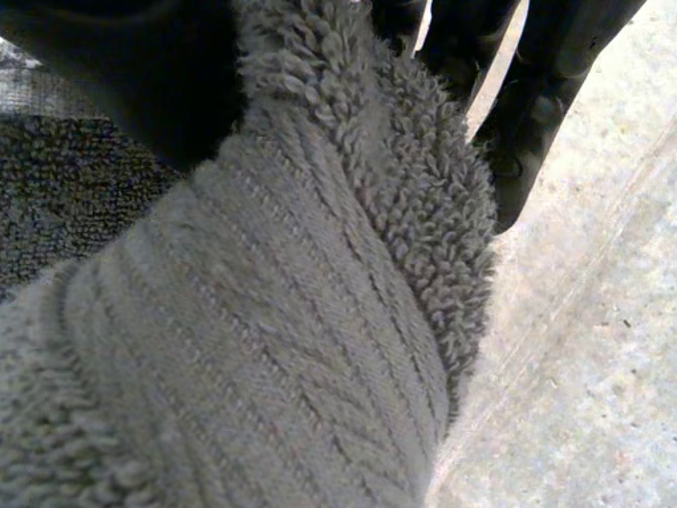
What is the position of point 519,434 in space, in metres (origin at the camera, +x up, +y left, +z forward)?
(-0.228, -0.228, 0.671)

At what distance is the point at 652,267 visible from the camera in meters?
0.640

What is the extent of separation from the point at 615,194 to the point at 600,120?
112mm

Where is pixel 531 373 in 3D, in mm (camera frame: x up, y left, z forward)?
(-153, -248, 683)

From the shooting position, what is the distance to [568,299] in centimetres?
68.2

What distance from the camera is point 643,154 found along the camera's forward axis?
678 mm

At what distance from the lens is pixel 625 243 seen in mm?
663

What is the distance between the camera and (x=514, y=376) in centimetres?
69.4

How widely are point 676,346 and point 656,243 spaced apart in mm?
125

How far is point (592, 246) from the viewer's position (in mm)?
684

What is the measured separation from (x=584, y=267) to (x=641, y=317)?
3.50 inches

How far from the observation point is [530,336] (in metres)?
0.696

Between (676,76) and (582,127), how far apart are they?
0.125 m

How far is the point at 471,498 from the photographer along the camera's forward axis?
2.235 ft

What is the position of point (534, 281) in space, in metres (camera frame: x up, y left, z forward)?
(-0.037, -0.263, 0.712)

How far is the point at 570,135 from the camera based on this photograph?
0.736m

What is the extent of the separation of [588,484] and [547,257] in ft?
0.913
